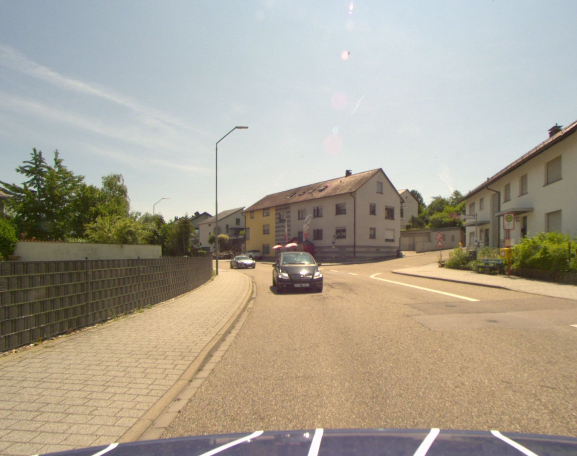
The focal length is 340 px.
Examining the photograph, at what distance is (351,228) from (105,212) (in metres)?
24.9

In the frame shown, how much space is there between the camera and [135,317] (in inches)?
322

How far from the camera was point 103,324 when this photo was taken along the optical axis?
712 cm

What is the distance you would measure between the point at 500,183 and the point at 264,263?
26.6 meters

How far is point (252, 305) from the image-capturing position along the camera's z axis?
36.2 feet

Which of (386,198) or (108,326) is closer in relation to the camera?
(108,326)

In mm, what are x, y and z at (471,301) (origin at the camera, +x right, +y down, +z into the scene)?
(5692, 2249, 9933)

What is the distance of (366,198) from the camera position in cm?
3867

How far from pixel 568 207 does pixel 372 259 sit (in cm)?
2310

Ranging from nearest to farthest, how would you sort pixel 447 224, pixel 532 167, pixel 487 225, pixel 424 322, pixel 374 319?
pixel 424 322, pixel 374 319, pixel 532 167, pixel 487 225, pixel 447 224

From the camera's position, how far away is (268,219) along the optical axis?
51493 millimetres

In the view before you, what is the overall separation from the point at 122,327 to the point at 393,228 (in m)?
38.2

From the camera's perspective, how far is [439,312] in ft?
27.4

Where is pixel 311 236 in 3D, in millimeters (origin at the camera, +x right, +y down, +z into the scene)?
(3139, 1199, 43476)

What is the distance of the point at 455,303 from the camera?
9.73 metres

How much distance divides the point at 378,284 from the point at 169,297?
9.33 meters

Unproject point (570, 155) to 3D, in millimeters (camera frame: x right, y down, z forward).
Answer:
(13311, -3391, 15254)

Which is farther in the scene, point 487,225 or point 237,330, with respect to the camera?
point 487,225

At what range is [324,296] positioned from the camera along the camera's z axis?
12264 mm

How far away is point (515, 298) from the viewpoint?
10.1 m

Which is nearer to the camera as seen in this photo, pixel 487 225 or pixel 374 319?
pixel 374 319

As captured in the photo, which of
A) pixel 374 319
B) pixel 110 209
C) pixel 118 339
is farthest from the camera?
pixel 110 209

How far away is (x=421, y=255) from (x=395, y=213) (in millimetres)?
6014
